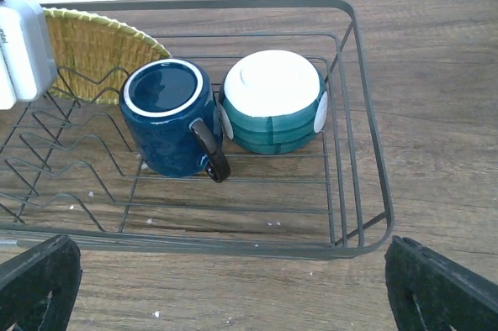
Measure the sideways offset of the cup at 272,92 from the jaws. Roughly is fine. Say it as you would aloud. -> four centimetres right
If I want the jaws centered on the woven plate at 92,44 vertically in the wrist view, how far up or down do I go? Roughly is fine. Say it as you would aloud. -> two centimetres up
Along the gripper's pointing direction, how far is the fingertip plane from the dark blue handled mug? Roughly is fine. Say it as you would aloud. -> nineteen centimetres
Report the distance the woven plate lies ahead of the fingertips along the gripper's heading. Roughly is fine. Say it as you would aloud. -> twenty-four centimetres
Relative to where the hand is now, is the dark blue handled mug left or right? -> left
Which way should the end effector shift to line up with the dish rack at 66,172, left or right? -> left
